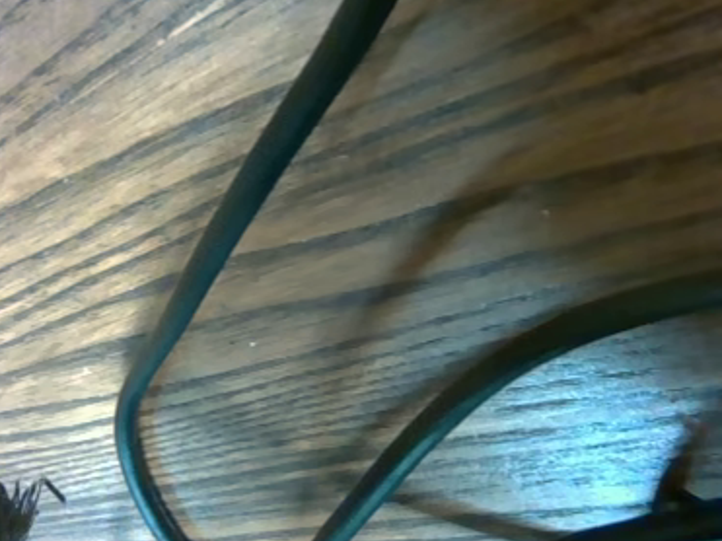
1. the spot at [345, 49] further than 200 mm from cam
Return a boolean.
false
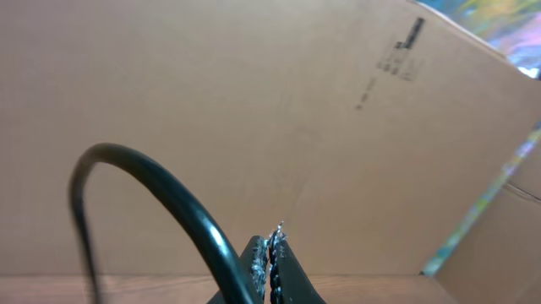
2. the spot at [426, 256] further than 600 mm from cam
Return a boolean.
true
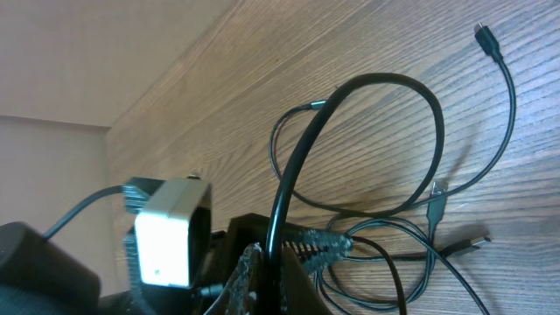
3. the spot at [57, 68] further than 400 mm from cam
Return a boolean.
true
